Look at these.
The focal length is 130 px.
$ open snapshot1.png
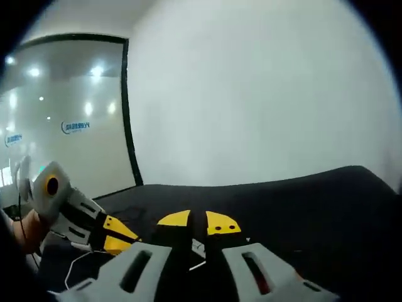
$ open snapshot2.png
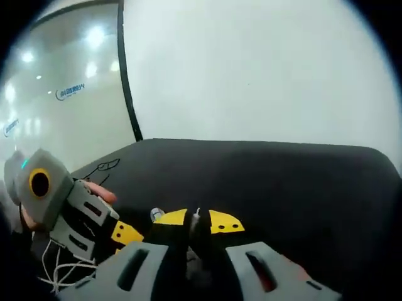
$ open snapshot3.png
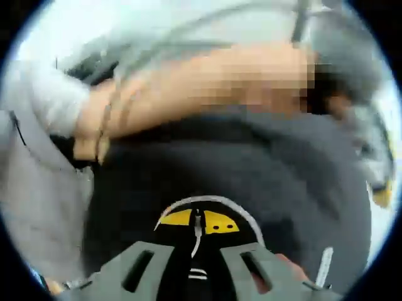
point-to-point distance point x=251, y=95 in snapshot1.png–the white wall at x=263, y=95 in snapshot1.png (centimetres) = 4.3
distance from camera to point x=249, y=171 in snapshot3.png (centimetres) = 17.5
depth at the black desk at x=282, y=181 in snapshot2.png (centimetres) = 15.6
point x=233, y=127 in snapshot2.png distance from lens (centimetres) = 36.4
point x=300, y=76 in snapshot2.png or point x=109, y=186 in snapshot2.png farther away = point x=109, y=186 in snapshot2.png
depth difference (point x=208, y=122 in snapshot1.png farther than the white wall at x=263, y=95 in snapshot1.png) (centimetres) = 13.5
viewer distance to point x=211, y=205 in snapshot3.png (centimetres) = 14.6
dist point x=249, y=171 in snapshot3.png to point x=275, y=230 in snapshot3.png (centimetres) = 9.1
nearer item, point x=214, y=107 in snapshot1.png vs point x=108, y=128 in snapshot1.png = point x=214, y=107 in snapshot1.png
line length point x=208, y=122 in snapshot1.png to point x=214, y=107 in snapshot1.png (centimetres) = 5.8
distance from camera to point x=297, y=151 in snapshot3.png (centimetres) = 19.4
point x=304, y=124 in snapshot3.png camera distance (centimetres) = 23.9
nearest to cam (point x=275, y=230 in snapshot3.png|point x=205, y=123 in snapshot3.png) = point x=275, y=230 in snapshot3.png
